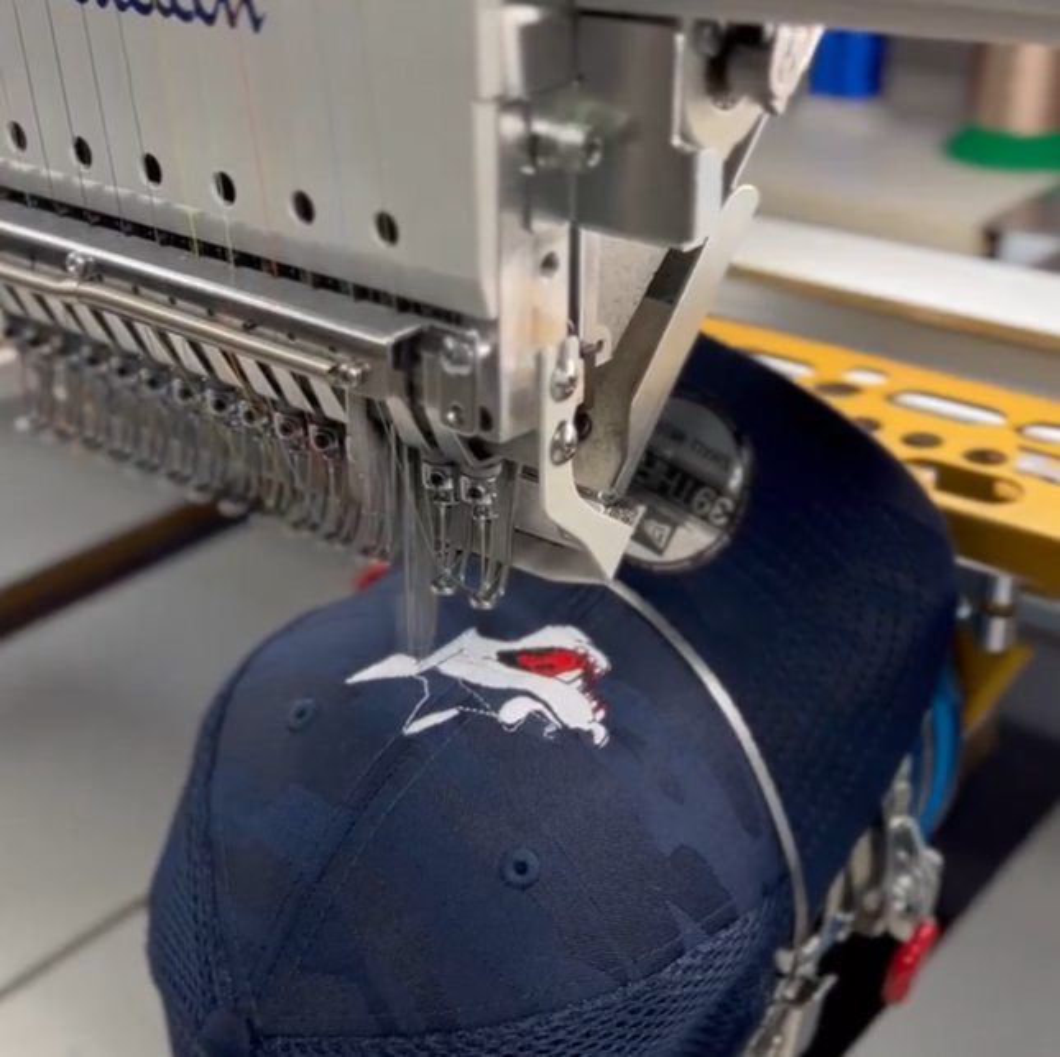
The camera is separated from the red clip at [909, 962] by 26.2 inches.
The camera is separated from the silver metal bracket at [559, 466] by 21.3 inches.
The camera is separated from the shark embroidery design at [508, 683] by 23.3 inches.
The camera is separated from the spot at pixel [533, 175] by 20.0 inches.
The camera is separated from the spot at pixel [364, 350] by 20.8 inches.
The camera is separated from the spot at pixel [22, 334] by 26.2 inches.
